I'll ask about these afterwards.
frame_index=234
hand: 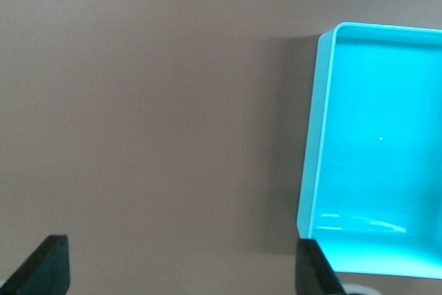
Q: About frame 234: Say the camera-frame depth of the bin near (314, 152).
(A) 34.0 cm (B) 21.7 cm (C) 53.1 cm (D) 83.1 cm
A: C
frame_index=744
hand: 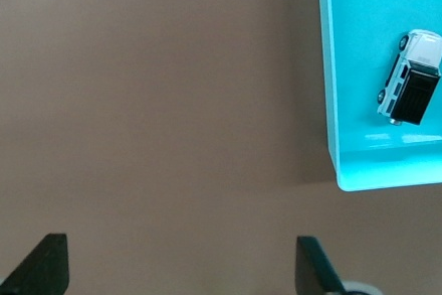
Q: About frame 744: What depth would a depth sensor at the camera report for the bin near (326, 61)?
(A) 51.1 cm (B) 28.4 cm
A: A
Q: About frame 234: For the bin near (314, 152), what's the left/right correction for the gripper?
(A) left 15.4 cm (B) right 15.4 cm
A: B
